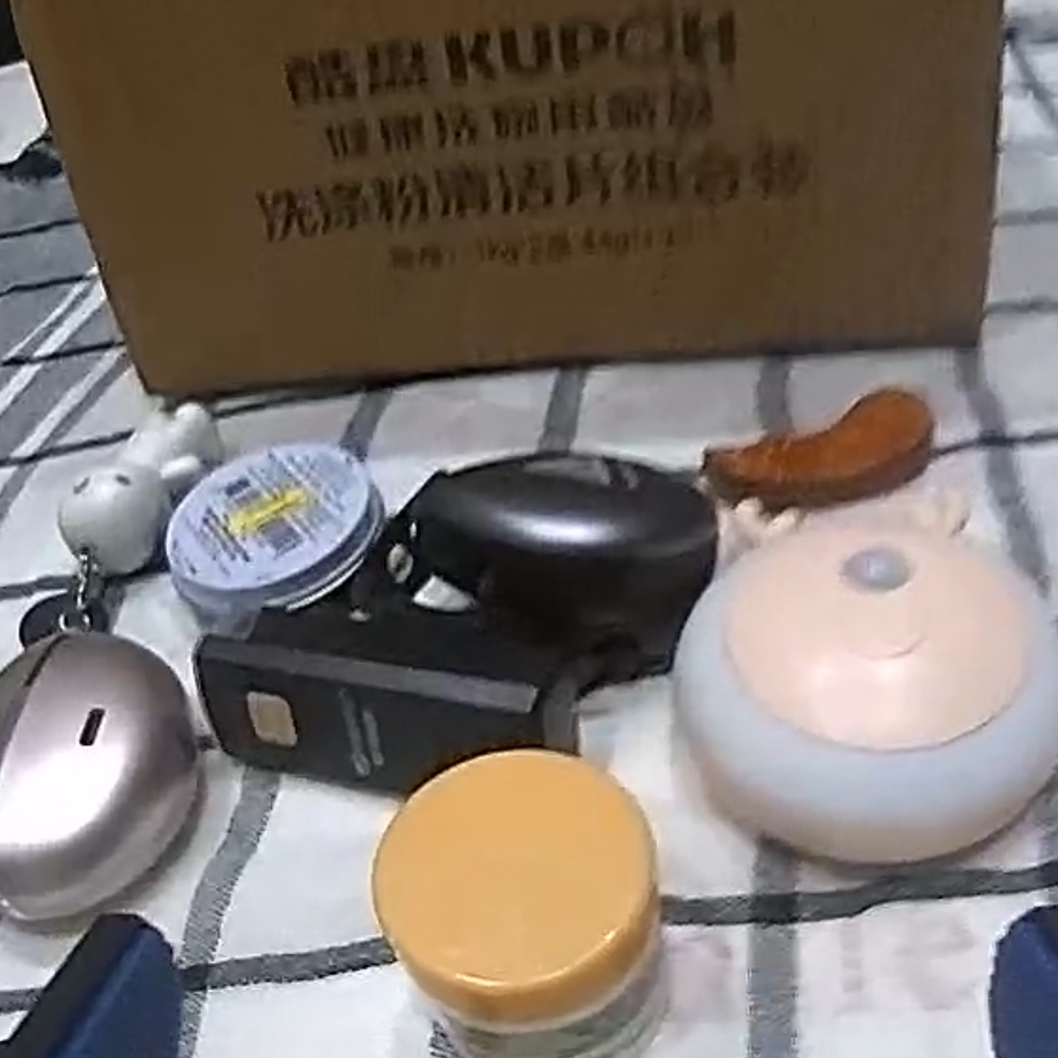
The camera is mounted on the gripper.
Answer true or false: the orange lid would be the shorter one if set beside the cardboard box at (589, 50).
true
A case fits the cardboard box at (589, 50) snugly. Would there be room to spare if the orange lid were put in it instead?
yes
